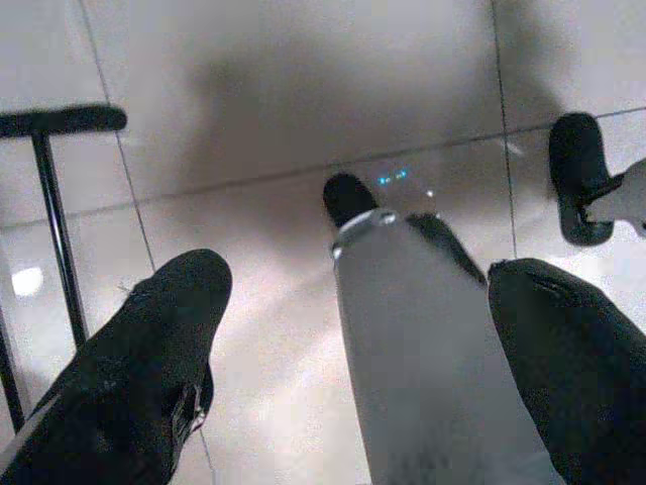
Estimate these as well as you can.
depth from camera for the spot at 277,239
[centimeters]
58.1 centimeters

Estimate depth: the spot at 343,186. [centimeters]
54.7 centimeters

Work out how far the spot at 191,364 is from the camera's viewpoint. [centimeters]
7.7 centimeters

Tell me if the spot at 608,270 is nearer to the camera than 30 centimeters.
no

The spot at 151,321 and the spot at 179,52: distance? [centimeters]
54.6 centimeters

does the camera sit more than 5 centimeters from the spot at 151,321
yes

